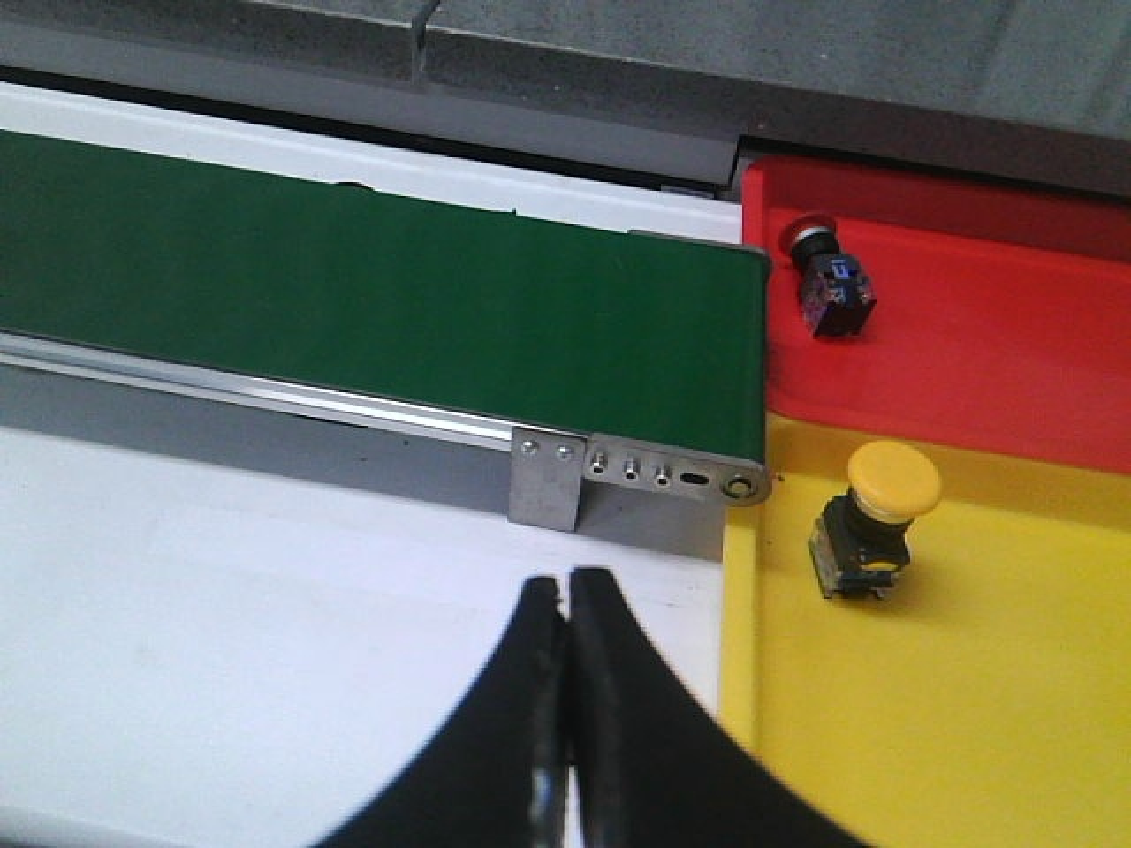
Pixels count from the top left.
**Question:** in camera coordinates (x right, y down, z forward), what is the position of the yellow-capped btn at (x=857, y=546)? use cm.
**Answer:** 12.9, 6.2, 37.9

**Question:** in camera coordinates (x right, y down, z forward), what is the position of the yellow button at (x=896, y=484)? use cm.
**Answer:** 13.7, 3.3, 35.6

